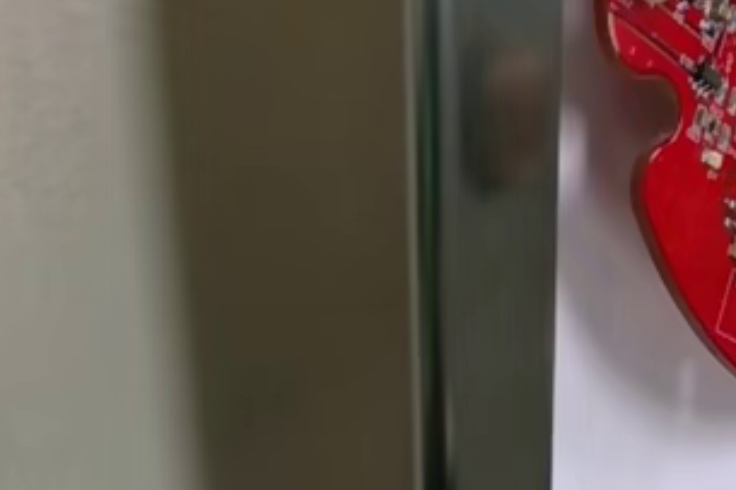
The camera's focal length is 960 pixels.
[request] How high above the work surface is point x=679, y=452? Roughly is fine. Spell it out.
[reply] zero centimetres
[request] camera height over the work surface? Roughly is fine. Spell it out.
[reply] ten centimetres
